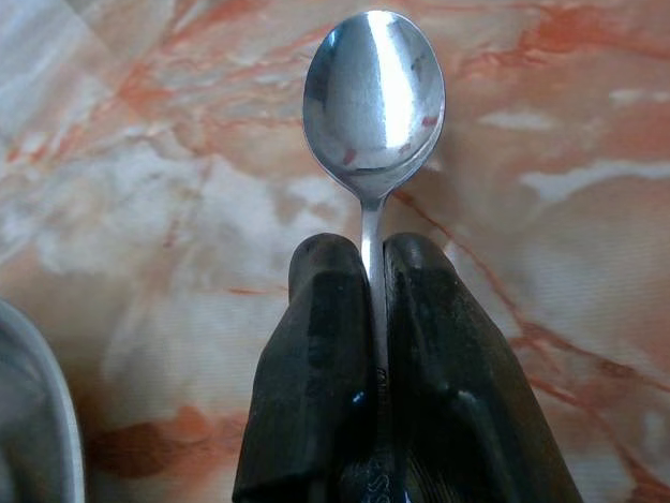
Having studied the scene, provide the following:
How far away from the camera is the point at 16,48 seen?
341 mm

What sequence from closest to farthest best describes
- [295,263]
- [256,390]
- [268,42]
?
[256,390] < [295,263] < [268,42]

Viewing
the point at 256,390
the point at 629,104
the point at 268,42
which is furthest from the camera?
the point at 268,42

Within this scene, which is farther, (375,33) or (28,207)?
(28,207)

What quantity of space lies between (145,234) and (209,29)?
0.126 meters

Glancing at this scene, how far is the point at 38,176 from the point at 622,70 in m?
0.272

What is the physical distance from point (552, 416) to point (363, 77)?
101 mm

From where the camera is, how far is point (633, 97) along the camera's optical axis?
0.414ft

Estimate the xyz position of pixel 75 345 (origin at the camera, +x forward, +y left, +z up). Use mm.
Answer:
(162, 98, -36)

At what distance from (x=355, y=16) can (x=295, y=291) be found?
0.086 metres

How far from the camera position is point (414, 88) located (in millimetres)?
124

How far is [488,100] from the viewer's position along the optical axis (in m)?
0.141

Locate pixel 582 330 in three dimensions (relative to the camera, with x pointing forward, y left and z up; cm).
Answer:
(10.5, -6.0, -1.9)

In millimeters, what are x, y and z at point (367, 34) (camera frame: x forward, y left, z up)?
(123, -9, 62)

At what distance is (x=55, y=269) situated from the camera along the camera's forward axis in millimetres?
190

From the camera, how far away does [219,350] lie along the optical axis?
137 millimetres

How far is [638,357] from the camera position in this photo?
0.099 m

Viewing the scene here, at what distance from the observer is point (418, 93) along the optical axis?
0.124 meters

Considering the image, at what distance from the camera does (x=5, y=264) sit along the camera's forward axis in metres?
0.209

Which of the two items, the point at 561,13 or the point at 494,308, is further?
the point at 561,13

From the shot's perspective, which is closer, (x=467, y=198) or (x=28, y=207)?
(x=467, y=198)

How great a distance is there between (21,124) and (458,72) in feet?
0.892
